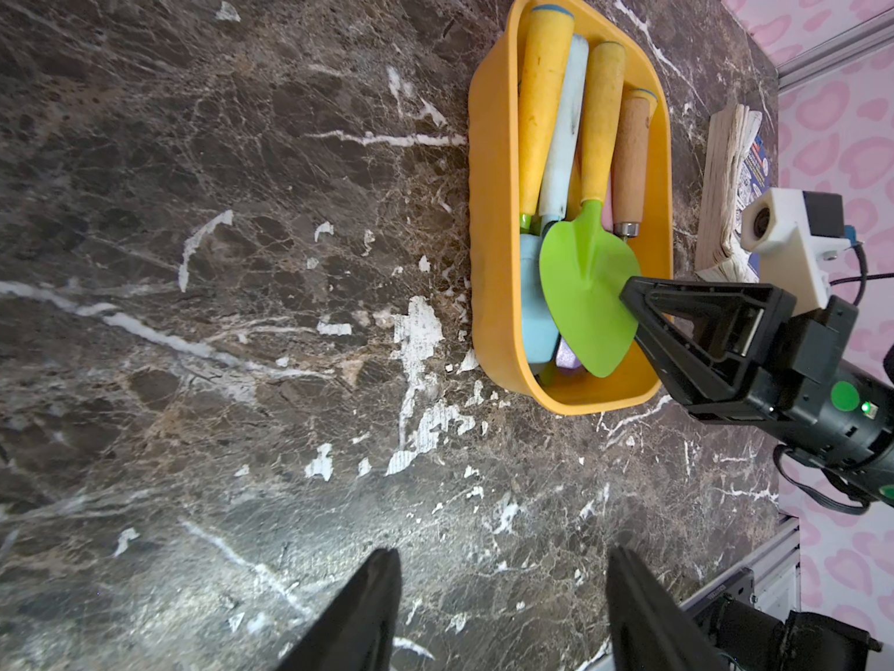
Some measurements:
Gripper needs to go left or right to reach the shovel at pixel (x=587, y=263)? Right.
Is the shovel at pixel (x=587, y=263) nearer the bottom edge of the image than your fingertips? No.
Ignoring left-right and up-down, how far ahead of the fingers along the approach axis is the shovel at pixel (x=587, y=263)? Roughly 0.188 m.
